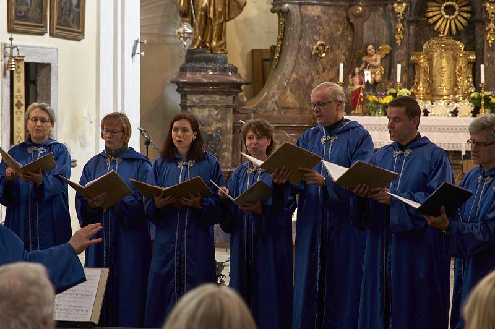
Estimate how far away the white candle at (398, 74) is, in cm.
1296.9
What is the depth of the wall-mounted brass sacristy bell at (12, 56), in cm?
853.1
